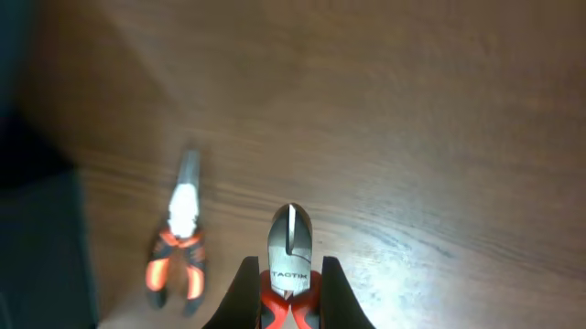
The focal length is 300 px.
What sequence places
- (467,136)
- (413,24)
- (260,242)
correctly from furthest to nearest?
(260,242), (467,136), (413,24)

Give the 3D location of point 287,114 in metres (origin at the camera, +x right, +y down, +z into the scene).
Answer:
(-0.003, -0.038, 0.230)

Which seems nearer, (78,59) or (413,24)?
(413,24)

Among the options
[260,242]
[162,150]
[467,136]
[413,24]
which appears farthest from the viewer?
[260,242]

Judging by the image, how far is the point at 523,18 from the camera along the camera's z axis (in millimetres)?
199

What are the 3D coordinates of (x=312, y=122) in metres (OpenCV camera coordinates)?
(0.017, -0.031, 0.230)

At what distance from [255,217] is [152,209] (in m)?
0.093

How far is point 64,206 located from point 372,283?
0.910ft

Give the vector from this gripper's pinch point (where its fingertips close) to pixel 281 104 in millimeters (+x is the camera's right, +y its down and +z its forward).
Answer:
(-7, -80, 133)

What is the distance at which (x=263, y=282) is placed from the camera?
0.296 ft

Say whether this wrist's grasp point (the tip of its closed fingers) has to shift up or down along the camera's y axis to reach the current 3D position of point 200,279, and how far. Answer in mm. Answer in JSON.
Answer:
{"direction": "down", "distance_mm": 69}

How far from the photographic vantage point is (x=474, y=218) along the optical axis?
0.246 metres

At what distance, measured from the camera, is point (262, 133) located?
0.236 m

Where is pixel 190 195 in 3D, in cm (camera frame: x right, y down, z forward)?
(-8.4, 2.7, 25.2)

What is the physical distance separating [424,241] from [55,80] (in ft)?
1.089

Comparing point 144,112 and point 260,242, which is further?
point 260,242

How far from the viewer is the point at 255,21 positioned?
21.1 cm

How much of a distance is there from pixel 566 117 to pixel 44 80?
0.401 meters

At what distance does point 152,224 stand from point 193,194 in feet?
0.180

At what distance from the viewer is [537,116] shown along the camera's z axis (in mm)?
217

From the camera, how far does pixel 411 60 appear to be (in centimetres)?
21.2

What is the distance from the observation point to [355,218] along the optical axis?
25.3 cm

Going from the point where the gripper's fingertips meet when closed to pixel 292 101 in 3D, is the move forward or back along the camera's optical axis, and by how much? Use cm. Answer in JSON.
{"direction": "forward", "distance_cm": 13.2}

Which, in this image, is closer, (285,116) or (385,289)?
(285,116)

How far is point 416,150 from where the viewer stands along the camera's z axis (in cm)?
23.1

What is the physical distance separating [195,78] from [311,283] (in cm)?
18.7

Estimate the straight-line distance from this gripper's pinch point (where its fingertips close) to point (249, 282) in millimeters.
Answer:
23
